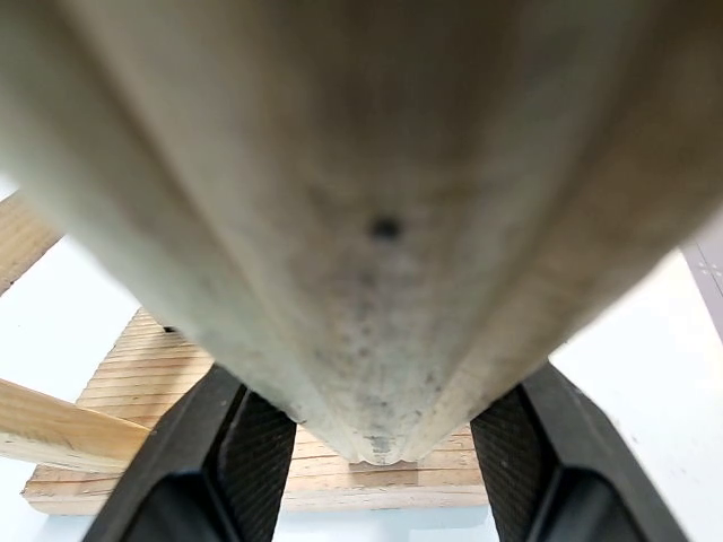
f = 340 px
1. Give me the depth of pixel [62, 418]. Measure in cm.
12.8 centimeters.
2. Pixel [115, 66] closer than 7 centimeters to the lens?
Yes.
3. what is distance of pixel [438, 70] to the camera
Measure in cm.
2.8 centimeters.
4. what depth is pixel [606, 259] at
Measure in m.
0.040 meters.
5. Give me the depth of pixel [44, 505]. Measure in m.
0.173 meters.
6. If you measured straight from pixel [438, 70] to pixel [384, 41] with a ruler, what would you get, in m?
0.005 meters.
